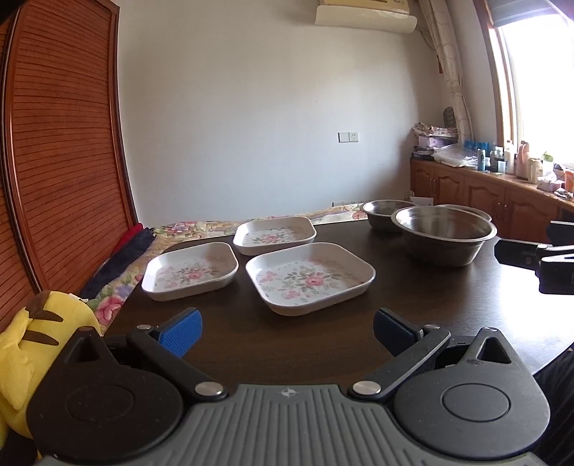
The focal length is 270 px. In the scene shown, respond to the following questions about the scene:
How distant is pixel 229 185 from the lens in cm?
213.0

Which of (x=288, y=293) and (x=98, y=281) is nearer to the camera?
(x=288, y=293)

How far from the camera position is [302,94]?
189.7cm

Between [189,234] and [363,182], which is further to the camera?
[363,182]

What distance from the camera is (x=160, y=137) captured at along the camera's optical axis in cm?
189.5

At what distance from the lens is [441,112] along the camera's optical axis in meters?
1.998

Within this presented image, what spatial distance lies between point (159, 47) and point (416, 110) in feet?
7.682

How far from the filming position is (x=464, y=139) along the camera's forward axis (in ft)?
5.515

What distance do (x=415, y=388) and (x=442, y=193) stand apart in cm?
212.0

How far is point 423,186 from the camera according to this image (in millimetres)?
2053

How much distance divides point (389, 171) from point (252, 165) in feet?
3.941

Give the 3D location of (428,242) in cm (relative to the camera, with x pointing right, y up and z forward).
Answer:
(18.4, 1.1, 32.5)

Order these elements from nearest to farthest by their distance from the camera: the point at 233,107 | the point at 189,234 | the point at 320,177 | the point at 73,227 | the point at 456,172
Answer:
the point at 73,227 → the point at 189,234 → the point at 456,172 → the point at 233,107 → the point at 320,177

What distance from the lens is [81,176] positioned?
78.7 cm

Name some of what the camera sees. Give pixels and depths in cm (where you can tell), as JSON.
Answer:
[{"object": "yellow plush toy", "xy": [25, 344]}, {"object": "flowered cloth", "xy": [111, 305], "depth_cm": 67.5}, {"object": "dark wooden table", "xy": [448, 305], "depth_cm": 26.7}]

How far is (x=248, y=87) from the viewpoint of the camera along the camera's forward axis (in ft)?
6.007

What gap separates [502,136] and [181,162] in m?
2.522

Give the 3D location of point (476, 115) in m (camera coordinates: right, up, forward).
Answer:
(1.477, 1.072, 1.541)
